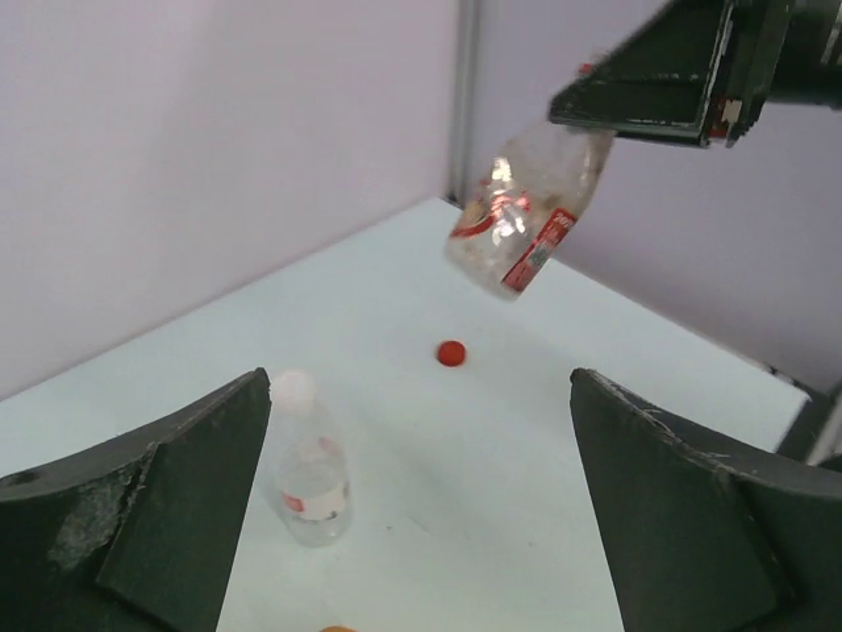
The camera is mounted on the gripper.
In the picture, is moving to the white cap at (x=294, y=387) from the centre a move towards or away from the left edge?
towards

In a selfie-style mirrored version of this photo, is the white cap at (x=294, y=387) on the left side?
no

